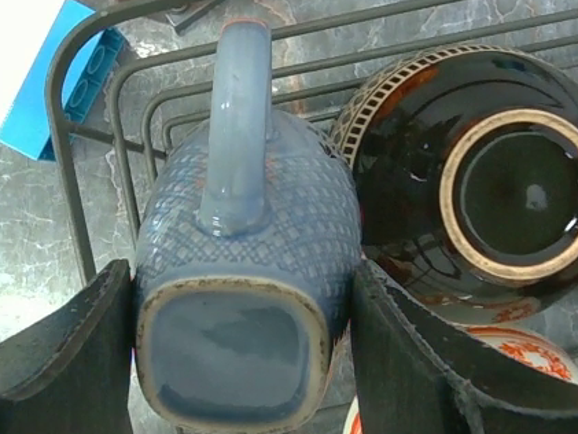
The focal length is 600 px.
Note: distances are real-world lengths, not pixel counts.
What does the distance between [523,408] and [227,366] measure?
7.8cm

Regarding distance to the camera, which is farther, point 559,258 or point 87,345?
point 559,258

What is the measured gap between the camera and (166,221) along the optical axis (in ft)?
0.44

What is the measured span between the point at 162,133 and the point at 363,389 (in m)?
0.14

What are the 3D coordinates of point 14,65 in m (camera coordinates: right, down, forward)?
(-0.109, -0.060, 0.227)

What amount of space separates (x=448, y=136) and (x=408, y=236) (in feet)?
0.11

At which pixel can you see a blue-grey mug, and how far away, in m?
(250,228), 0.128 m

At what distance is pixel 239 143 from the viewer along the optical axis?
5.16 inches

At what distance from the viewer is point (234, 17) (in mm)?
261

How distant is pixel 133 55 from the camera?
0.850ft

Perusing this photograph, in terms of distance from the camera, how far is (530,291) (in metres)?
0.20

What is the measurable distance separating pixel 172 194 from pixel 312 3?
156mm

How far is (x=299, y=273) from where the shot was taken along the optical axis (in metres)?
0.12

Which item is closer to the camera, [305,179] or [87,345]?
[87,345]

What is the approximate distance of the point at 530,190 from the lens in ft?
0.61

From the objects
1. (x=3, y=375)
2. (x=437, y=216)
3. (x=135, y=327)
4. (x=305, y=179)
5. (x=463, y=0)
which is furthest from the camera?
(x=463, y=0)

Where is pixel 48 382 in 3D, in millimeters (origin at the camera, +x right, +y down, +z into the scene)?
(-32, 22, 76)

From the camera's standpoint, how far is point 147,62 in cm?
18.4
